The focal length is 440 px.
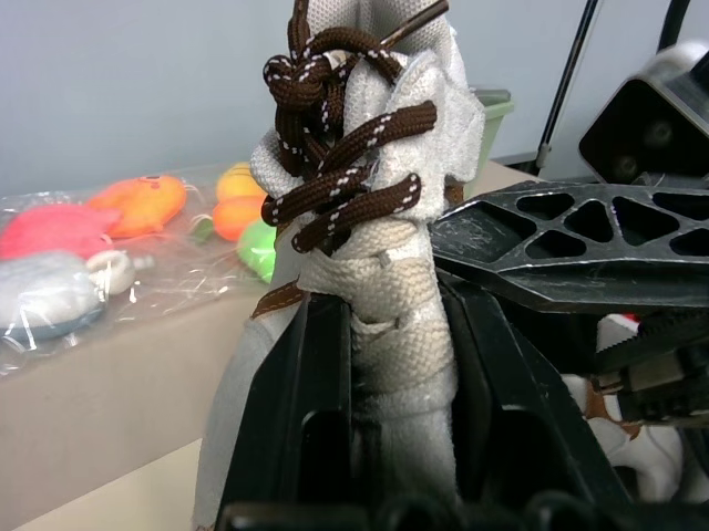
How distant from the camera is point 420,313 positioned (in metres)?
0.07

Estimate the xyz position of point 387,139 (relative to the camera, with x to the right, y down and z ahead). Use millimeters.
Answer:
(5, -21, 73)

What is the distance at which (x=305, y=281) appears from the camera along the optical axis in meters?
0.08

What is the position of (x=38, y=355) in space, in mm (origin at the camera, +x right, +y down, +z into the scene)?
(-219, 62, 295)

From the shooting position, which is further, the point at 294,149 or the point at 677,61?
the point at 677,61

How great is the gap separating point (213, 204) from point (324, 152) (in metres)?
0.40

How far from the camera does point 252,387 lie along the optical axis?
64 millimetres

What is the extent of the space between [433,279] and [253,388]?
0.03 m

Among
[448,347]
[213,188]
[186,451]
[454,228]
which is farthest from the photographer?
[213,188]

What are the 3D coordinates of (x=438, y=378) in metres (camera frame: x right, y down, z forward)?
(0.013, 0.017, 0.067)

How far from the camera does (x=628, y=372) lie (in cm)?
10.9

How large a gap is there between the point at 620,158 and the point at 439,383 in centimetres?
12.9

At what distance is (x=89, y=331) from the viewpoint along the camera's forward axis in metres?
0.31

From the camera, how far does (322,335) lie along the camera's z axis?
0.07 meters

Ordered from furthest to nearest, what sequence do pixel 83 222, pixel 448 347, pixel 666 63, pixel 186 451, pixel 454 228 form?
pixel 83 222 → pixel 186 451 → pixel 666 63 → pixel 454 228 → pixel 448 347

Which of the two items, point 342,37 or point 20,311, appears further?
point 20,311

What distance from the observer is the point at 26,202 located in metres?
0.41

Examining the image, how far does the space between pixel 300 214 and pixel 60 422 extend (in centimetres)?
27.3

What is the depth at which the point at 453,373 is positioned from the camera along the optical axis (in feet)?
0.22

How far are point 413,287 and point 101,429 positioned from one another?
0.27m

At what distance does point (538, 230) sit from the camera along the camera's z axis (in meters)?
0.09

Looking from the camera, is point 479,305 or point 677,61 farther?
point 677,61

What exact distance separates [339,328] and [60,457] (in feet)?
0.86
